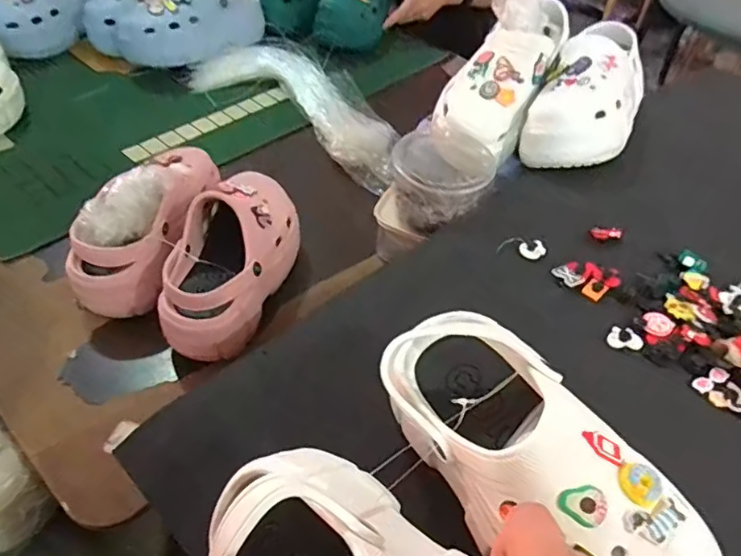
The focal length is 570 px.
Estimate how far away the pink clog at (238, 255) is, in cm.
63.9
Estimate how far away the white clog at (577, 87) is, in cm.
69.7
